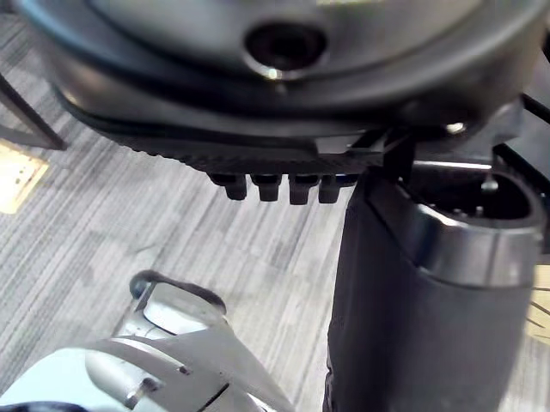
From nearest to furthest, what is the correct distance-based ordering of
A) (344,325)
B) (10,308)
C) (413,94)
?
(413,94) → (344,325) → (10,308)

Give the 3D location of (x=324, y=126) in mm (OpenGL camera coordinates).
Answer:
(8, 19, -52)

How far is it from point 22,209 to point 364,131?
27.43 inches

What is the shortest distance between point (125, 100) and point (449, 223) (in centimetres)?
6.4

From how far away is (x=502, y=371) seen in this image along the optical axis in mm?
51

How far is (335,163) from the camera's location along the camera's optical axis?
2.73 inches

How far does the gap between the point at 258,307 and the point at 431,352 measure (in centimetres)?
59.5

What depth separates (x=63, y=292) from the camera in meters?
0.504

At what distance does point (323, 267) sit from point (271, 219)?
18.9cm

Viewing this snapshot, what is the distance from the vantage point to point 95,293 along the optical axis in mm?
519

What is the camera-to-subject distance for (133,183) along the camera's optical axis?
0.559m

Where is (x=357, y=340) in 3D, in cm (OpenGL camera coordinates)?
(1.7, -2.8, -6.1)

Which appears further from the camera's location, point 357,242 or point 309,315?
point 309,315

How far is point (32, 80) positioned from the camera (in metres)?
0.523

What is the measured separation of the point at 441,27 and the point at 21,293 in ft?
2.336

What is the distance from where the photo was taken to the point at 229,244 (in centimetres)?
60.3

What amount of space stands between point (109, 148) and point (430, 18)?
0.667 metres

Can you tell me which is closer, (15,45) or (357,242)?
(357,242)

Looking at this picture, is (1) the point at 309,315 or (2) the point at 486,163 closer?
(2) the point at 486,163

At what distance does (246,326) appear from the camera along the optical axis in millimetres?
597

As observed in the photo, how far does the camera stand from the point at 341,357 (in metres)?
0.066

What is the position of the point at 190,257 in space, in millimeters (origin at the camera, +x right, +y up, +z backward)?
(-216, -80, -575)

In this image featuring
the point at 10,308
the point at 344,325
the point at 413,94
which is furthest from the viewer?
the point at 10,308
